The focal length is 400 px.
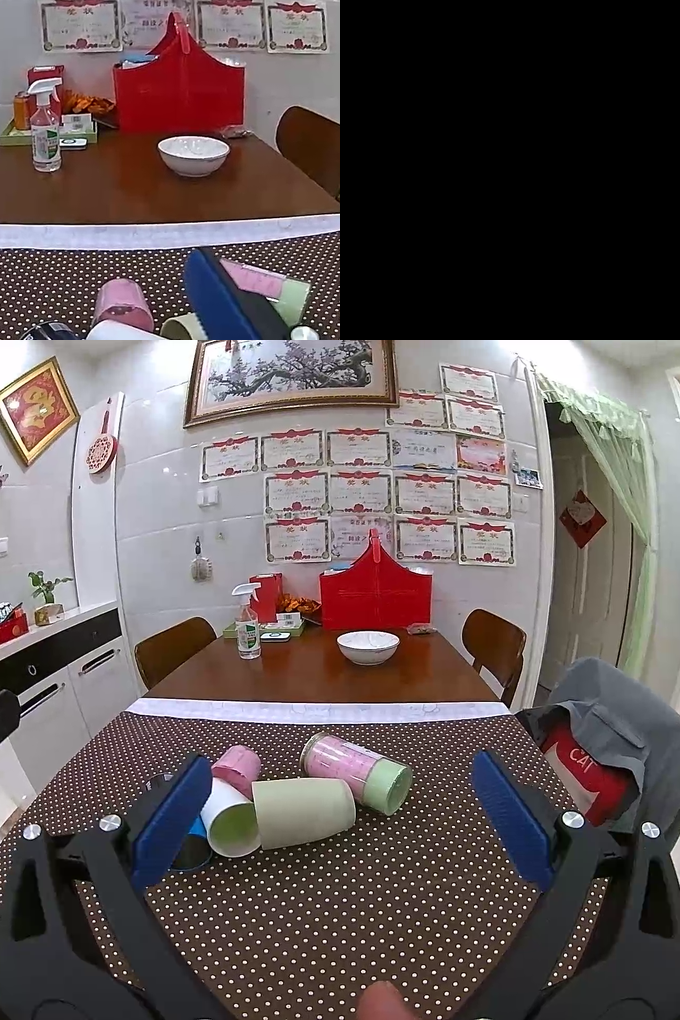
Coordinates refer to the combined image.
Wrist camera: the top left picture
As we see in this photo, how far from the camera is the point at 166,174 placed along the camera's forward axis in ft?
3.076

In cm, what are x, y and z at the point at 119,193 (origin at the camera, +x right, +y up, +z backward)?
(-10.5, -4.8, -82.7)

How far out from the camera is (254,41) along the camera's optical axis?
1.439 m

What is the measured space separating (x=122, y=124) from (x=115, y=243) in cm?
68.5

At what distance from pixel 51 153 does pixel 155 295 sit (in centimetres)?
52.3

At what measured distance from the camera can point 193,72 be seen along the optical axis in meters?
1.223

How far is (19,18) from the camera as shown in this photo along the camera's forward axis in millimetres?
1257

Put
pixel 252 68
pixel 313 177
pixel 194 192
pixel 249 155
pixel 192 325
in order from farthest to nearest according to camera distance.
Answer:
pixel 252 68 > pixel 313 177 > pixel 249 155 > pixel 194 192 > pixel 192 325

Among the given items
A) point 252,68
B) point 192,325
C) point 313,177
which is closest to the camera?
point 192,325

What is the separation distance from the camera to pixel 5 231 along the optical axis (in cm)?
64.5

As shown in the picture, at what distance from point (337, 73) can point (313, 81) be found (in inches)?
5.22

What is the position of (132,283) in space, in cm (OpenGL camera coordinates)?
(-3.9, -13.2, -45.2)

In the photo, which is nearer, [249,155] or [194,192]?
[194,192]

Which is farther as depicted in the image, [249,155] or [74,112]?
[74,112]

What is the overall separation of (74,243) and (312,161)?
2.748 feet

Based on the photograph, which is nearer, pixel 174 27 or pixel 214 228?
pixel 214 228

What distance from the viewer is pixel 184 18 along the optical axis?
4.477 ft

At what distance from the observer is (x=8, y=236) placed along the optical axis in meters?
0.631

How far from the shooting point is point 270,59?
4.832 feet

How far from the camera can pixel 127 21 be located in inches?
52.47

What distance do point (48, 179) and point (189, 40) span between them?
0.618 meters

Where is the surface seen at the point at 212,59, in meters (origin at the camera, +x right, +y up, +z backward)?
(0.144, 0.338, -1.221)

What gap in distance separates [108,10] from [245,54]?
1.743 feet
